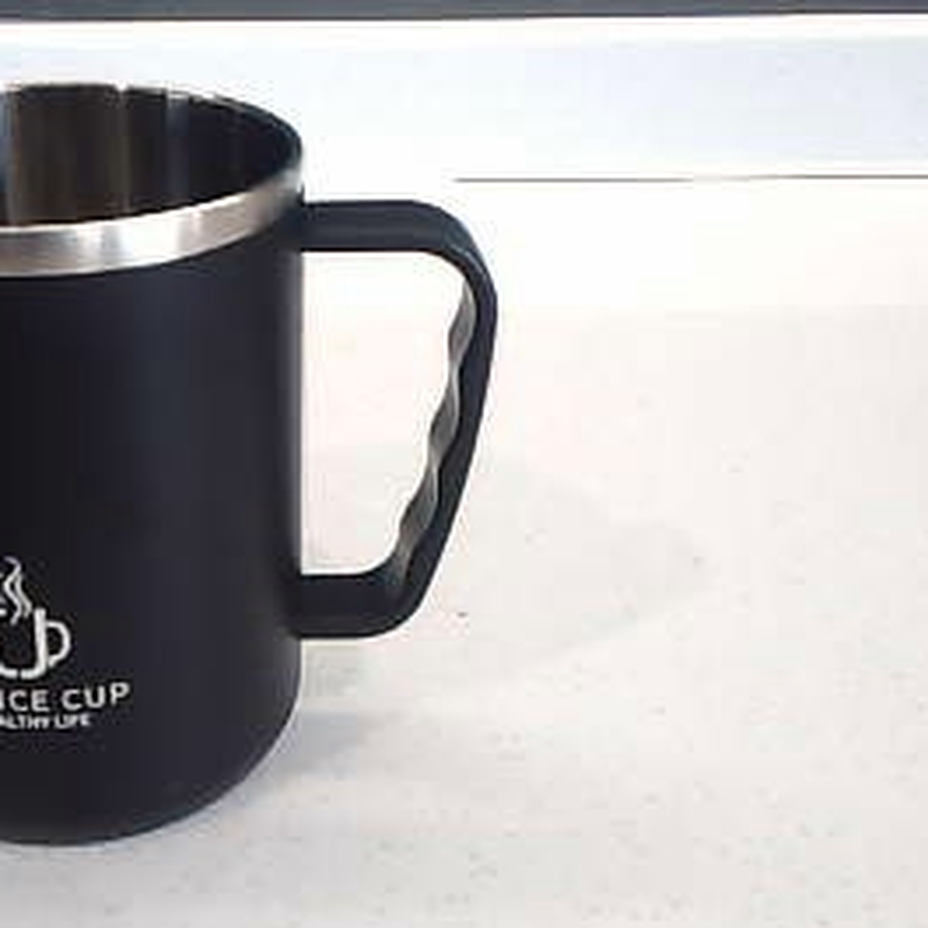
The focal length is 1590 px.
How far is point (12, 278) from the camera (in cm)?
21.6
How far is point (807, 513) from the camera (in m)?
0.368
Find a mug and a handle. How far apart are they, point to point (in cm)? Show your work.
Mug: at (40, 281), depth ≈ 21.7 cm
Handle: at (341, 604), depth ≈ 28.1 cm
Difference across the image ≈ 6.6 cm
Depth difference = 28.1 - 21.7 = 6.4 cm
Distance = √(difference across the image² + depth difference²) = √(6.6² + 6.4²) = 9.2 cm
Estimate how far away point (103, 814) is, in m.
0.259
